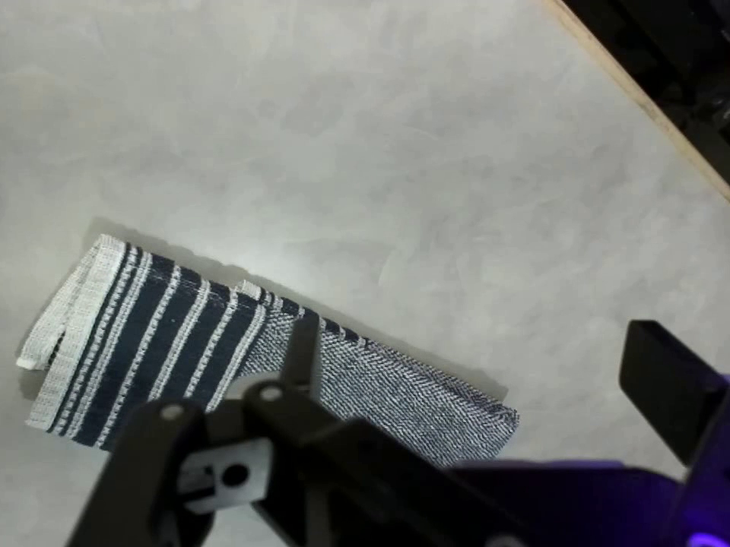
Query: Could you estimate how far pixel (383,123) is from the camera in centimeters? Roughly is fine. Return JSON.
Result: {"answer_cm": 36}
Query: Estimate depth: the towel at (408,394). Measure in centimeters. Roughly is fine. Return JSON.
Result: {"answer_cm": 43}
Query: Does the camera see pixel (217,282) at a greater distance than pixel (429,415)? Return JSON.
Result: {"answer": false}
Query: Is pixel (484,145) further back in the scene than pixel (146,267)? Return JSON.
Result: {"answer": true}
Query: Estimate how far from the lens pixel (265,310) is. Measure in centimeters. Roughly is fine. Return JSON.
Result: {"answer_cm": 37}
